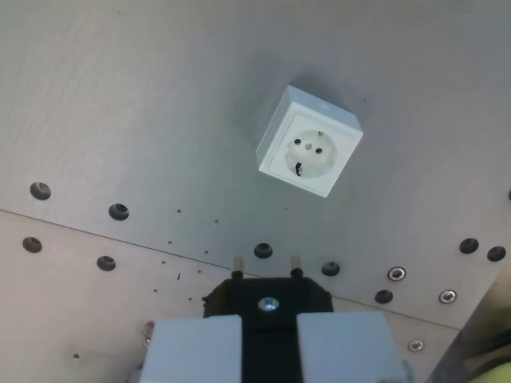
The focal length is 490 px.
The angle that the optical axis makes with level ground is 64°.
